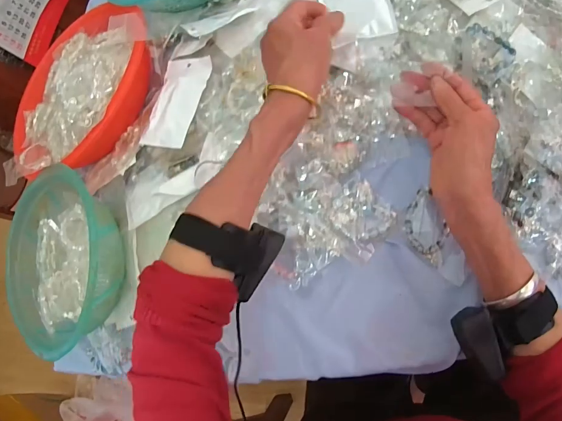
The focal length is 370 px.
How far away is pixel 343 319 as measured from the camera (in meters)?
0.357

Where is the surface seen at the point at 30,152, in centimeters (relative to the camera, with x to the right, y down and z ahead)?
(-38.7, -9.3, 47.5)

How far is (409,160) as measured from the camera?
0.365 meters

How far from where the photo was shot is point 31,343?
376 millimetres

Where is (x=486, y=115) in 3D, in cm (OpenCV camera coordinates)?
(17.2, -8.3, 27.4)

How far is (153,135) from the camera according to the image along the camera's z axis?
0.432 metres

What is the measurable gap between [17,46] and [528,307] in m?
1.454

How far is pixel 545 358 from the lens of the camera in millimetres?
231

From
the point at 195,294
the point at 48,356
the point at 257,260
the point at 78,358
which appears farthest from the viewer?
the point at 78,358

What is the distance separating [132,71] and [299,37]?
0.246m

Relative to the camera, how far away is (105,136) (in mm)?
446

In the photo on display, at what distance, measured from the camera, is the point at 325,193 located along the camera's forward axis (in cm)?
37.4

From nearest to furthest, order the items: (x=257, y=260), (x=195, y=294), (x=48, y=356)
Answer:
(x=195, y=294)
(x=257, y=260)
(x=48, y=356)

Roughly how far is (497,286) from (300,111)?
0.218 metres

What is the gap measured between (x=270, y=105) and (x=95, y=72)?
0.274 meters

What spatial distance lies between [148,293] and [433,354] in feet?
0.864

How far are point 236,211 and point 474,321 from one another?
211mm

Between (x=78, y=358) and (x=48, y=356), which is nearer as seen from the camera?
(x=48, y=356)

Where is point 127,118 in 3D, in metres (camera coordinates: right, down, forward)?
(-0.220, -0.131, 0.488)

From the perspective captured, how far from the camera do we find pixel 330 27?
1.028 ft

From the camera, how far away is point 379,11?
363 mm
